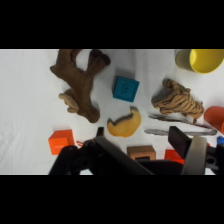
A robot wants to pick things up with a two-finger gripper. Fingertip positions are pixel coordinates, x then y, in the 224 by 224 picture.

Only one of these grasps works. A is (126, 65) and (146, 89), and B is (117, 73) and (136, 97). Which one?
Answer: B

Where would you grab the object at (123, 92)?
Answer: [[111, 85], [137, 91]]

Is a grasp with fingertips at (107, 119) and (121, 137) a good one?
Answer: Yes

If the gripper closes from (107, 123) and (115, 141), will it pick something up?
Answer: No

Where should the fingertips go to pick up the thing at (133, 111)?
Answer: [[118, 114], [134, 135]]

